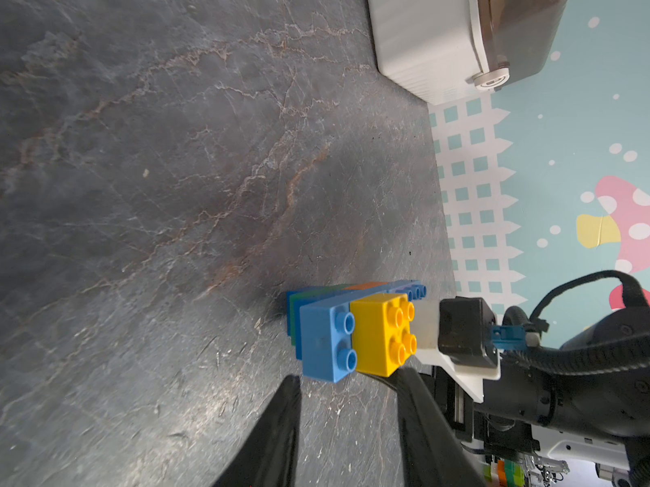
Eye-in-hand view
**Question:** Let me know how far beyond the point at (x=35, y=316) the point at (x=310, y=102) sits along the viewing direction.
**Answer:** The point at (x=310, y=102) is 5.5 inches farther back.

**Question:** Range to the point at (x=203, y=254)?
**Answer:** 6.3 inches, roughly.

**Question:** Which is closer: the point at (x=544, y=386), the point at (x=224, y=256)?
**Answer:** Pretty sure it's the point at (x=224, y=256).

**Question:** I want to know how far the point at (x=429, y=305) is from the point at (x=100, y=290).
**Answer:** Roughly 6.6 inches.

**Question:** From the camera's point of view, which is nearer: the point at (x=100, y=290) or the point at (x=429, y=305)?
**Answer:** Closer: the point at (x=100, y=290)

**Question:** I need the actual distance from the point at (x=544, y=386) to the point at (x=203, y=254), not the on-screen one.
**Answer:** About 10.1 inches, straight-line.

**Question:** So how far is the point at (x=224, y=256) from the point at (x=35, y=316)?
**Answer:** Looks like 3.1 inches.

